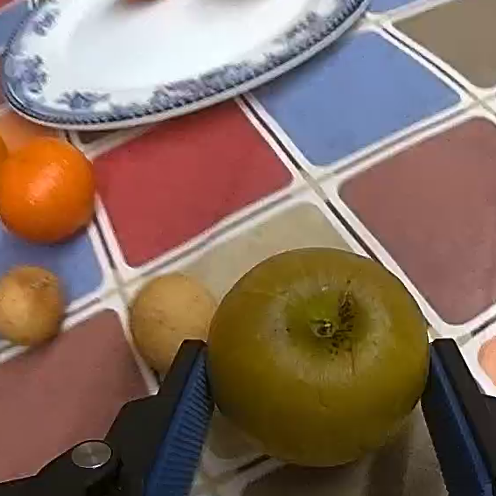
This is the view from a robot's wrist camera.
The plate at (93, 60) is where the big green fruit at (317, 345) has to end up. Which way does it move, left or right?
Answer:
left
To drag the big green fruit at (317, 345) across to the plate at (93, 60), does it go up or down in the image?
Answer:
up
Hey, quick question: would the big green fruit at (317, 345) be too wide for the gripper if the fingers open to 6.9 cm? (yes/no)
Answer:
no
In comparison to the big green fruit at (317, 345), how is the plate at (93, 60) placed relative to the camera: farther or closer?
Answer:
farther
